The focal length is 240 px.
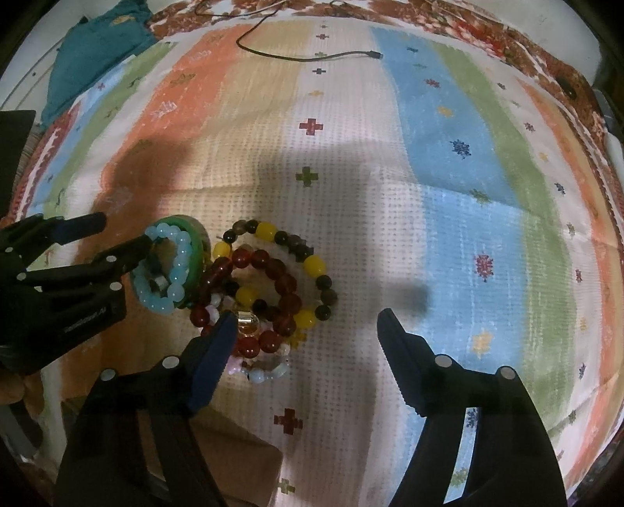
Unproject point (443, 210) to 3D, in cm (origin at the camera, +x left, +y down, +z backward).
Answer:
(-9.8, -3.4, -15.6)

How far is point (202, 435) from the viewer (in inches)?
4.51

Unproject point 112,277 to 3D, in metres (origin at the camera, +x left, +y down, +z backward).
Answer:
(0.108, 0.012, -0.097)

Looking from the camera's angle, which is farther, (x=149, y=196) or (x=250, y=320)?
(x=149, y=196)

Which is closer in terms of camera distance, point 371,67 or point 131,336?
point 131,336

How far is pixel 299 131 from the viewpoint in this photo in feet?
0.607

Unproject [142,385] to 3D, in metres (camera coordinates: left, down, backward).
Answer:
(0.056, 0.043, -0.056)

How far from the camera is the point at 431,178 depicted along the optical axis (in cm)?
16.8

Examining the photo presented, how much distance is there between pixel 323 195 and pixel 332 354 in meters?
0.107

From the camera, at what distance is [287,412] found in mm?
126

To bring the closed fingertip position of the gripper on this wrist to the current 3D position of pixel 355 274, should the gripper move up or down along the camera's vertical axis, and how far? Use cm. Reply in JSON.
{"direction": "up", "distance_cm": 2.4}

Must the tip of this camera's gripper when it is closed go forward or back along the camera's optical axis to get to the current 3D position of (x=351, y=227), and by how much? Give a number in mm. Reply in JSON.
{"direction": "forward", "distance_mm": 29}

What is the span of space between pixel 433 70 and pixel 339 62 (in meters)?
0.138

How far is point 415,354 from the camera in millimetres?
78

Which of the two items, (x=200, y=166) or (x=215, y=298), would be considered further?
(x=200, y=166)

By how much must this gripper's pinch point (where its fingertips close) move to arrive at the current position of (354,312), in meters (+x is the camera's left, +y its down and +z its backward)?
(-0.025, -0.001, -0.014)

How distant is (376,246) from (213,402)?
15.2cm

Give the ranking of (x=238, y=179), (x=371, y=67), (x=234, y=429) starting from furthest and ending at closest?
(x=371, y=67) > (x=238, y=179) > (x=234, y=429)

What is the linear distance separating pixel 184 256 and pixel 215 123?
0.142 meters

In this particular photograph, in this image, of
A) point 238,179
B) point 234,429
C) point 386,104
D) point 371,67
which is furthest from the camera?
point 371,67

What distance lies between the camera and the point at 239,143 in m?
0.184

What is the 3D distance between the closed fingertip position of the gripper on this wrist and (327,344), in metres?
0.021

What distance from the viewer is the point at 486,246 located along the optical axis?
0.494 feet

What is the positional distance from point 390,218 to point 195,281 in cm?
13.6

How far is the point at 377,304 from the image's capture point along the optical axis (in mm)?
144

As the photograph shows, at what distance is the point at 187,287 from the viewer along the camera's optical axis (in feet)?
0.444

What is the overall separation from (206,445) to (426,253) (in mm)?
196
